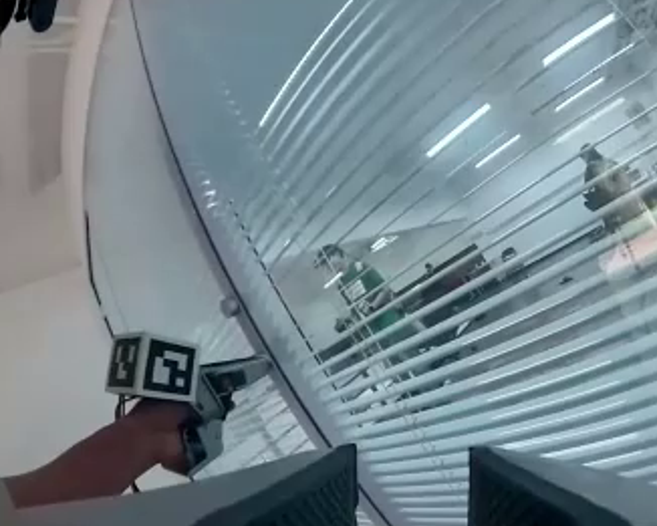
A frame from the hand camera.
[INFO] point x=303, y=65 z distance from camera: 11.8 inches
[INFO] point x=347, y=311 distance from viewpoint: 12.8 inches
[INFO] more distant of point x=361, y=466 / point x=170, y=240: point x=170, y=240
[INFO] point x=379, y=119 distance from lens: 9.9 inches
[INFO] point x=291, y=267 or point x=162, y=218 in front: point x=291, y=267
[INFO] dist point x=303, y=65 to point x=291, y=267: 8.8 inches
